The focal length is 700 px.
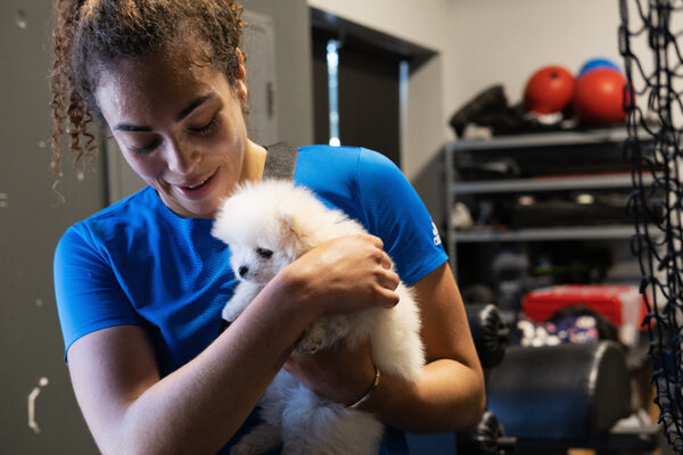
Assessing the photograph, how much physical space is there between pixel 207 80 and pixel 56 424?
1.52 metres

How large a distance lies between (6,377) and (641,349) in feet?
11.9

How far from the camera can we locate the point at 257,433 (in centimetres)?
109

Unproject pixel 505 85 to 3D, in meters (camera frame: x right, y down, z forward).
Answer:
(1.41, -1.22, 6.00)

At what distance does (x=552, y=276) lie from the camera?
5344mm

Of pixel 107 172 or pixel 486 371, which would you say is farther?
pixel 107 172

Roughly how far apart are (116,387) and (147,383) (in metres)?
0.04

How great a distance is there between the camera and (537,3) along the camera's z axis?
19.3ft

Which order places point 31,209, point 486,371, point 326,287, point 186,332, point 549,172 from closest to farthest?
point 326,287, point 186,332, point 486,371, point 31,209, point 549,172

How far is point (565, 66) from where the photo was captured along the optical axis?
18.9 feet

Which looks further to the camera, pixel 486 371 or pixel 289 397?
pixel 486 371

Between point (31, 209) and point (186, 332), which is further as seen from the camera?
point (31, 209)

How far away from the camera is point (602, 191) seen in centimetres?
557

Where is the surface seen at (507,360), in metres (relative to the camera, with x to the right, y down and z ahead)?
(0.50, 0.40, 2.12)

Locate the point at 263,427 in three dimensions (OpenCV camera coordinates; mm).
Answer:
(-123, 315, 1101)

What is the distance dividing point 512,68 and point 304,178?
205 inches

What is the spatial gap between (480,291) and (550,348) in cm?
304

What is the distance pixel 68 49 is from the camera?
108cm

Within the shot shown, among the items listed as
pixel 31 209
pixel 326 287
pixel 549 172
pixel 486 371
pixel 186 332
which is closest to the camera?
pixel 326 287

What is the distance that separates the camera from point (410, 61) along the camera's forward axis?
611 centimetres

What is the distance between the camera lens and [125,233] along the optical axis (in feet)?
3.68

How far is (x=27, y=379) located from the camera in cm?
204

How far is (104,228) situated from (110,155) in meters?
1.28
